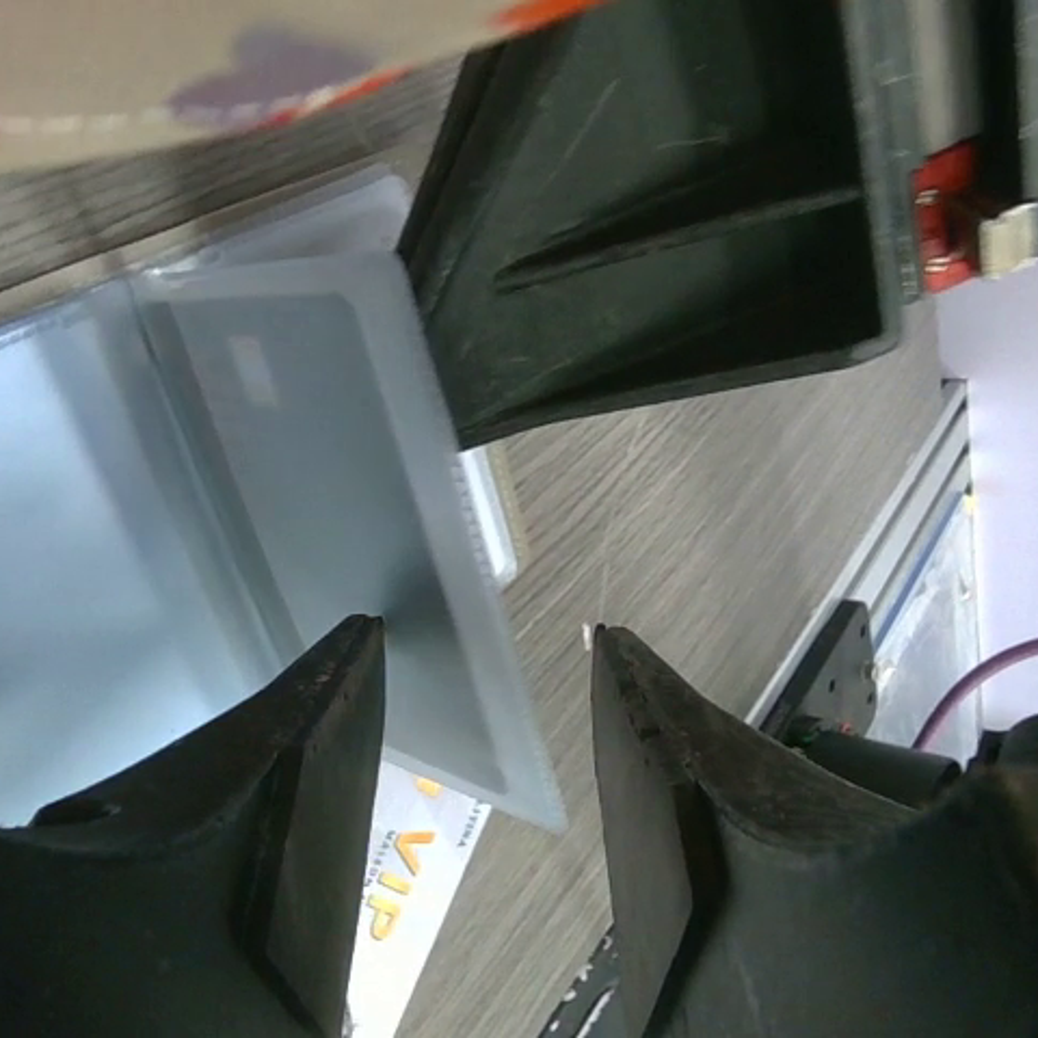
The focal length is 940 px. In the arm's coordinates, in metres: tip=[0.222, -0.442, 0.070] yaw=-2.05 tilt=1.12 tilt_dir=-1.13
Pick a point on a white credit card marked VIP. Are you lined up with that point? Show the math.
White credit card marked VIP: pixel (416, 917)
Spot straight below the gripper: (285, 606)
Error right in the image ≈ 0.043 m
Error up in the image ≈ -0.081 m
Image right, in the arm's axes = (cos(yaw), sin(yaw)) = (cos(-2.05), sin(-2.05)) = (-0.461, -0.887)
Image up, in the arm's axes = (-sin(yaw), cos(yaw)) = (0.887, -0.461)
Move = error right * image right + error up * image up = 0.043 * (-0.461, -0.887) + (-0.081) * (0.887, -0.461) = (-0.092, -0.001) m
Target = tip + move = (0.222, -0.442) + (-0.092, -0.001) = (0.130, -0.443) m
Distance to move = sqrt((-0.092)^2 + (-0.001)^2) = 0.092 m
Lined up (within 0.02 m)? 0.092 >= 0.02, so no
